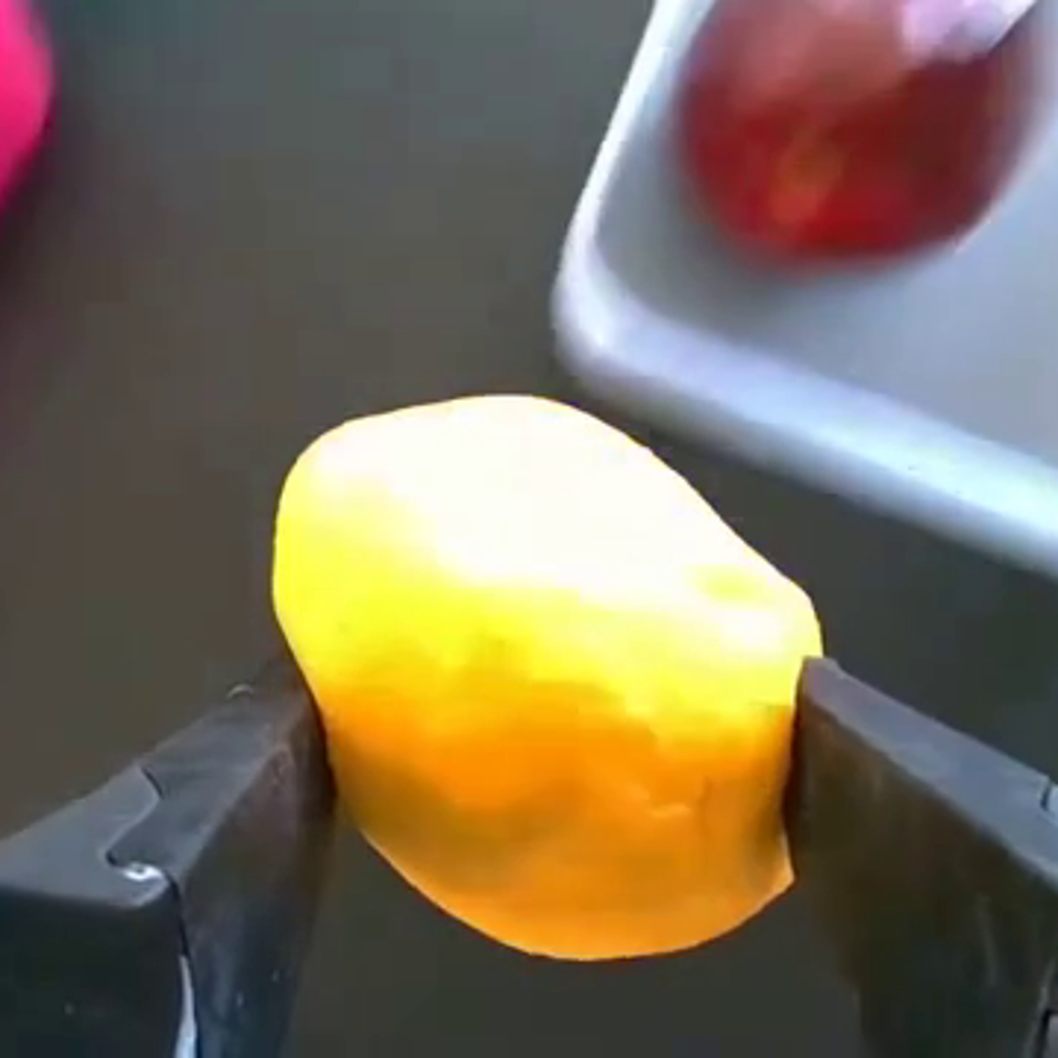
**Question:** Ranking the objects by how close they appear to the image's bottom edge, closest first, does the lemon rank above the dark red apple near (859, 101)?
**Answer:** Yes

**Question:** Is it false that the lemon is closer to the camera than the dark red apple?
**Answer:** No

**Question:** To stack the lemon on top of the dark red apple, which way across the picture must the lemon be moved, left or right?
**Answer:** Right

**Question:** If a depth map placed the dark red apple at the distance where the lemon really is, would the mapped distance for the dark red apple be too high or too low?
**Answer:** Too low

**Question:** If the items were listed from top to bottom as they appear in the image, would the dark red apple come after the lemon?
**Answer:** No

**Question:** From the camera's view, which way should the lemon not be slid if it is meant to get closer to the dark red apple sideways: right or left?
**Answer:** Left

